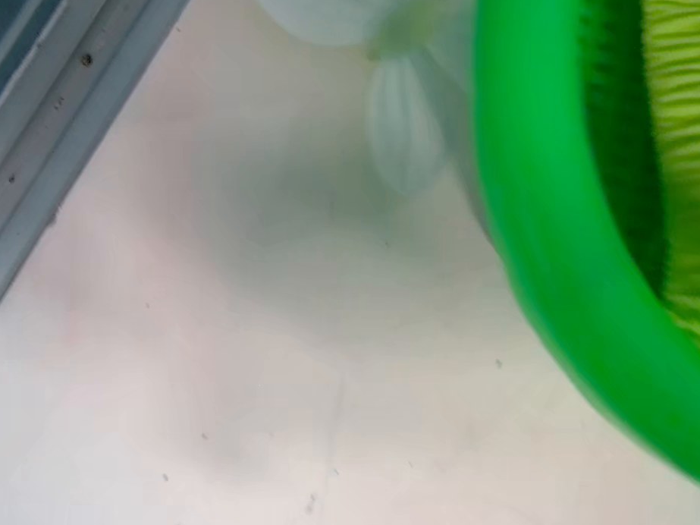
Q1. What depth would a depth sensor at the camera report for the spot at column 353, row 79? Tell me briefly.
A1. 7.0 inches or so.

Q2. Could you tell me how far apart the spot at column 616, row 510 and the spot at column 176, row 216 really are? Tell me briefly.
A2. About 6.9 inches, straight-line.

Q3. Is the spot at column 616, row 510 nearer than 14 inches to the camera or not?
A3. yes

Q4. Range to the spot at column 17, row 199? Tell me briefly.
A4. About 6.6 inches.

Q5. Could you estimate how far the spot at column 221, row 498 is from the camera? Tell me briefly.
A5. Looks like 6.2 inches.

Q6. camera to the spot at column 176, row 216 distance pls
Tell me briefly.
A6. 6.6 inches.

